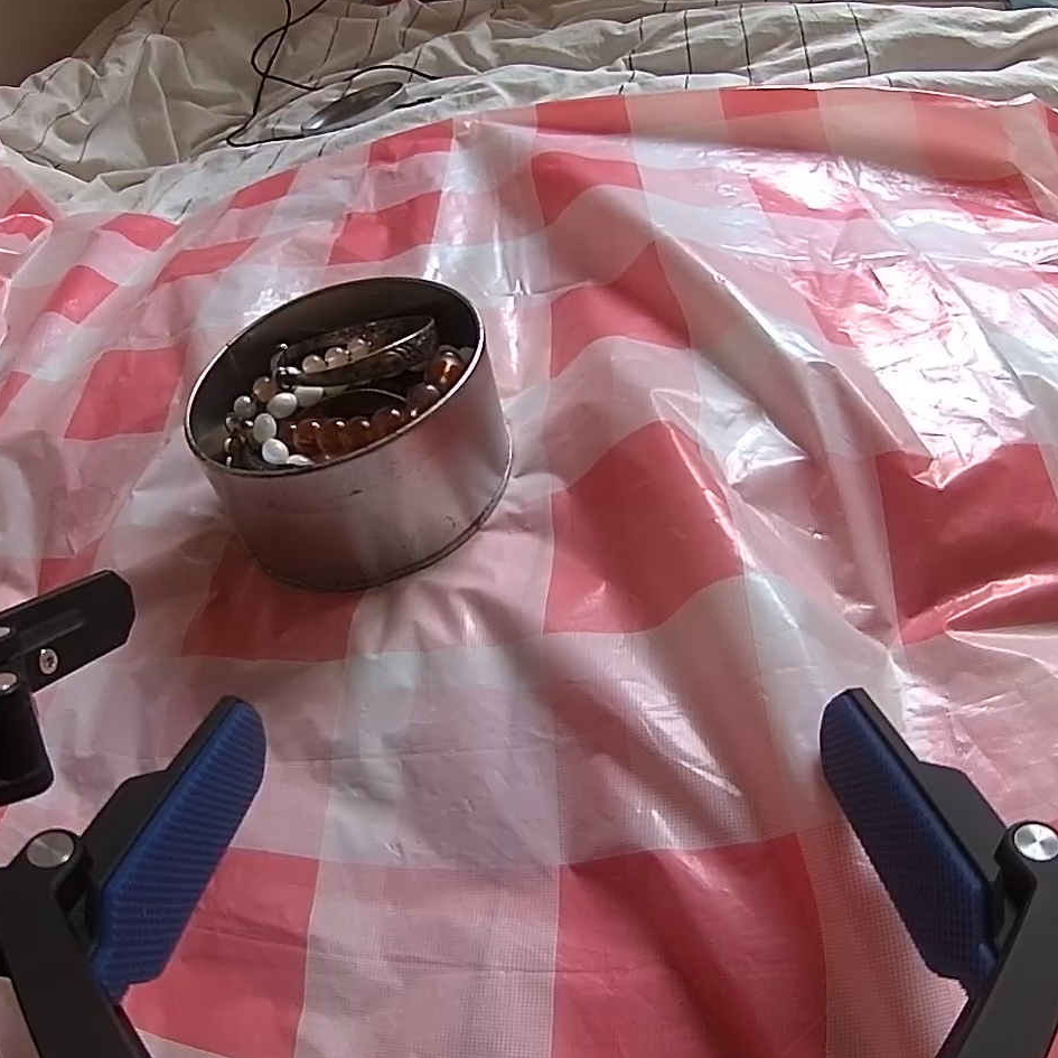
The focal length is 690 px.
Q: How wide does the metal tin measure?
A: 0.084 m.
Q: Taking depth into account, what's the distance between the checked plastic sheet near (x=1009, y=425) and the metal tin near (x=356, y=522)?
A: 0.193 m.
